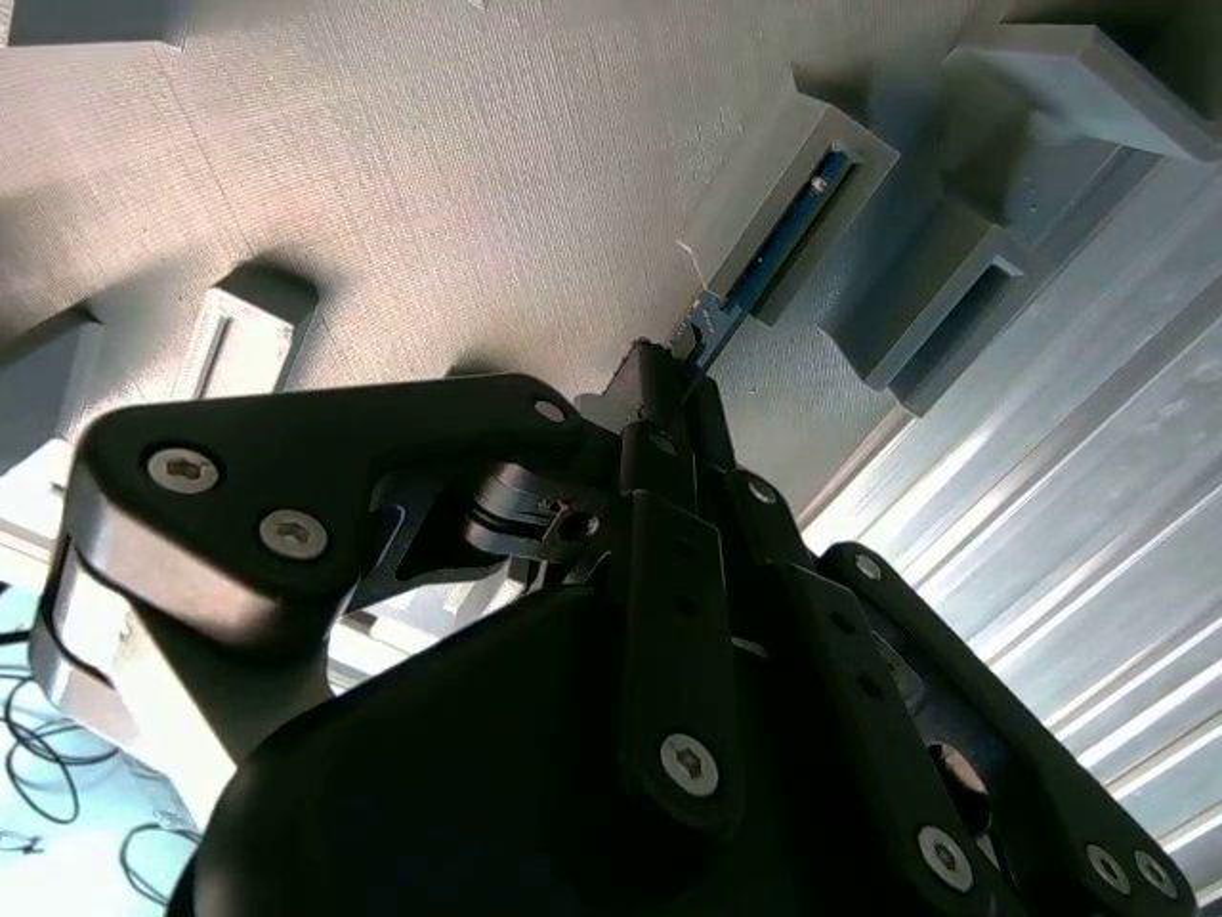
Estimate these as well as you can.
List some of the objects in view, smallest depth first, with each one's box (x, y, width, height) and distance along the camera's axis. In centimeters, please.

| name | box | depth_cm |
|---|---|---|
| gray plastic block | [947, 23, 275, 139] | 10.6 |
| gray plastic block | [680, 75, 217, 246] | 12.7 |
| gray plastic block | [825, 199, 212, 216] | 13.1 |
| gray plastic block | [174, 264, 145, 135] | 15.0 |
| gray plastic block | [0, 309, 101, 165] | 15.1 |
| black cable | [0, 667, 118, 158] | 131.5 |

